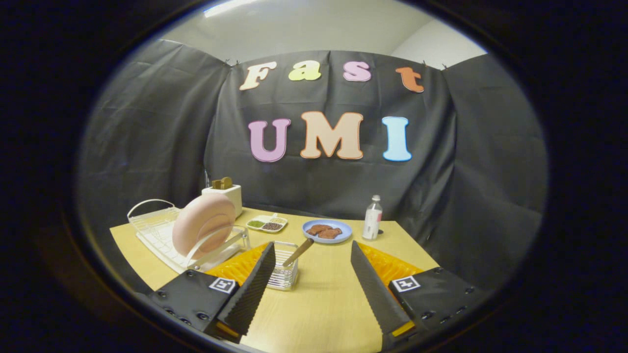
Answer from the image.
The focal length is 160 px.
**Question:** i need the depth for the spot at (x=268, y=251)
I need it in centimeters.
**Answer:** approximately 12.0cm

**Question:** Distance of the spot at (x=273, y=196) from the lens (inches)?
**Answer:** approximately 38.9in

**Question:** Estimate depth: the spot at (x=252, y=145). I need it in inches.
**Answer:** approximately 37.9in

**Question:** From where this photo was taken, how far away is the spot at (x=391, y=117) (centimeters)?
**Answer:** approximately 80.7cm

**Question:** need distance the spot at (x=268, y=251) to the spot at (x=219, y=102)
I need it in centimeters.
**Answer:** approximately 132.0cm

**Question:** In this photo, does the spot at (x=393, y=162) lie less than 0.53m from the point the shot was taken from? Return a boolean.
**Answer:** false

